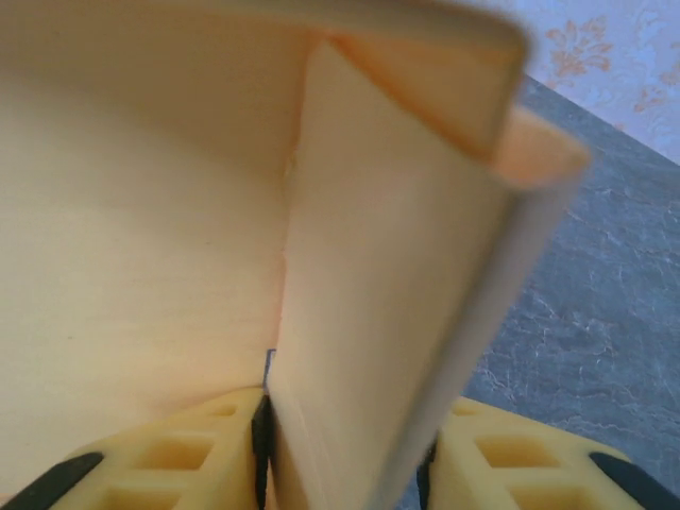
* **lens-to-doubled-over wall @ [394, 318] distance:** 5.4 cm.
* **the spot at [664, 443] z distance from camera:** 22.6 cm.
* **distance from camera to the spot at [337, 440]:** 6.6 cm.
* **more distant: the spot at [526, 91] or the spot at [52, 79]:** The spot at [526, 91].
